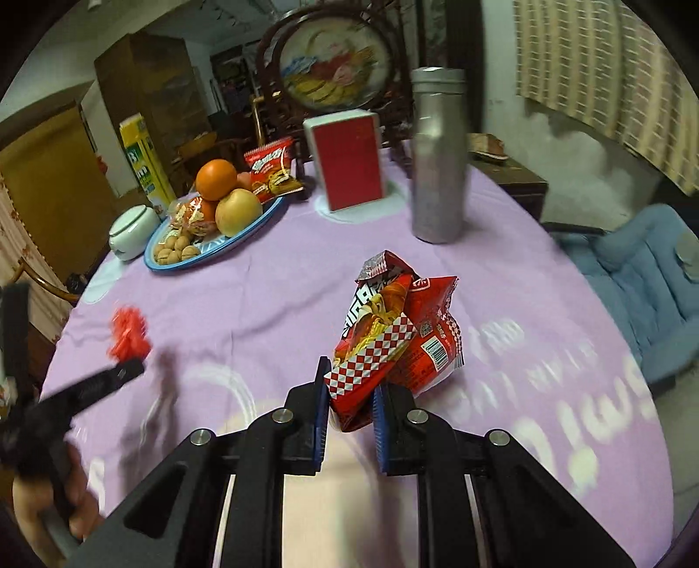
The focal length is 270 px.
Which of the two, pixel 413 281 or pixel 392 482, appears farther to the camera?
pixel 392 482

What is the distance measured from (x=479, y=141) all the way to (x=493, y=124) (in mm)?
350

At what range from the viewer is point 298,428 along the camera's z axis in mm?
75

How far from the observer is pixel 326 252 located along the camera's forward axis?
34.1 centimetres

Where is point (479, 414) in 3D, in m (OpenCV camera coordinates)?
(0.102, 0.092, 0.180)

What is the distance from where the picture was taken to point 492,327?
231 millimetres

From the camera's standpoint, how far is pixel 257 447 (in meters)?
0.062

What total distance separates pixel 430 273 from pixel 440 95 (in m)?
0.196

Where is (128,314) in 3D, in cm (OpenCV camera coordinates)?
(-22.4, 1.6, 20.3)

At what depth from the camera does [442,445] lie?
6.3 cm

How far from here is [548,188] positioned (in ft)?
3.084

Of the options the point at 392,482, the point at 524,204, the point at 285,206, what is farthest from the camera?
the point at 524,204

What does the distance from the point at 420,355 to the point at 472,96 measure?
1.724m

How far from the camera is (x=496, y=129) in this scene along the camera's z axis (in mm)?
1167

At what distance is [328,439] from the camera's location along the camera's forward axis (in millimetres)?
188

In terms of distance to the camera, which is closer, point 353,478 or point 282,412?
point 282,412

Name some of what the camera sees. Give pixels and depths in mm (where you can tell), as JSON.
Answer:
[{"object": "tall metal flask", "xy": [437, 153], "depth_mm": 241}, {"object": "blue plate", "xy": [209, 251], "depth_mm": 353}, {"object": "red-and-white box", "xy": [347, 160], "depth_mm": 351}, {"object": "white lidded pot", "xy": [130, 231], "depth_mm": 417}, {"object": "blue cushioned chair", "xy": [633, 280]}]

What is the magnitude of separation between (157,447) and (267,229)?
1.135 ft
